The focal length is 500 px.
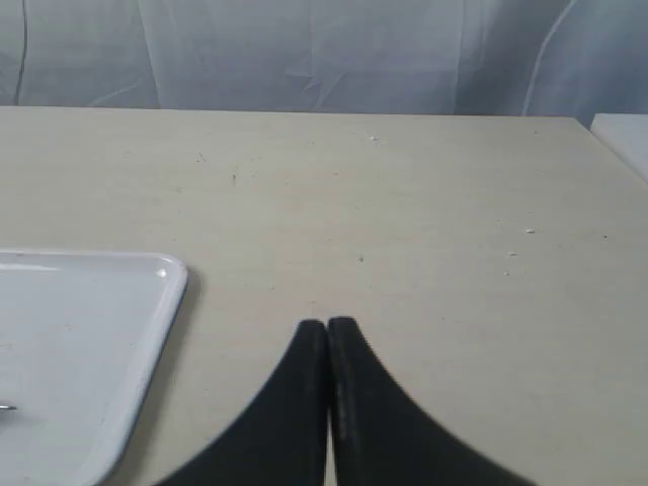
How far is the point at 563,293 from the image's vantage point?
0.379 metres

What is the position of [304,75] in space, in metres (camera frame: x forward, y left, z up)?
(0.748, 0.027, 0.219)

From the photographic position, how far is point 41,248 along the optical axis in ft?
1.353

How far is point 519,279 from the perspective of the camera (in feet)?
1.280

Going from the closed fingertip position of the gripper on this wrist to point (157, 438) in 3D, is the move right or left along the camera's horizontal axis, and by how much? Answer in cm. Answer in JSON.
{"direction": "left", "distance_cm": 9.2}

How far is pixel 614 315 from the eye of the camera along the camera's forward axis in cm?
36.1

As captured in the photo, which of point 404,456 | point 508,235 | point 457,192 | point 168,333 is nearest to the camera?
point 404,456

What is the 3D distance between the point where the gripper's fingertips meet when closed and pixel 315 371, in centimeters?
3.0

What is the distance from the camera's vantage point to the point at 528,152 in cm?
57.0

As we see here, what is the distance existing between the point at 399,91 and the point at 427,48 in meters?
0.073

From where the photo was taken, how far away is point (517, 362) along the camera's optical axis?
12.74 inches

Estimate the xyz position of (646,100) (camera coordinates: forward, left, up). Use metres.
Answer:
(0.734, -0.472, 0.176)

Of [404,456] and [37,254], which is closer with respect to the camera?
[404,456]

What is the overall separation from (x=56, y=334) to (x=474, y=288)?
11.72 inches

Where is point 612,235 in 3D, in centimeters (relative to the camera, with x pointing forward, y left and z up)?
(44.2, -25.4, -1.2)

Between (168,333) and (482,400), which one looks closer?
(482,400)

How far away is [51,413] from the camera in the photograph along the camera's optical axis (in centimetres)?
28.8

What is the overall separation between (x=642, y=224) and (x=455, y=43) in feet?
1.206

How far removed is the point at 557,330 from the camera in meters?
0.347

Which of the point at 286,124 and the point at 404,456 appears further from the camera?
the point at 286,124

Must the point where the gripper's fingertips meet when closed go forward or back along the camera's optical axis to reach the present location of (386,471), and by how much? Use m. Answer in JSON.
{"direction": "back", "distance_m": 0.059}

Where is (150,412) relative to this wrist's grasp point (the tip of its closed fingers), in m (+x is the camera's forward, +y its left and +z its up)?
(0.170, 0.101, -0.076)

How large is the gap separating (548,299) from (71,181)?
45.0 centimetres

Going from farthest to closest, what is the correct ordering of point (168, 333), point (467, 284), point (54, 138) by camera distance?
1. point (54, 138)
2. point (467, 284)
3. point (168, 333)

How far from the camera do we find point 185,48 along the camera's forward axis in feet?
2.443

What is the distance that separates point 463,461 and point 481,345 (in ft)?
0.954

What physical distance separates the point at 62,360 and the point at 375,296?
0.213 m
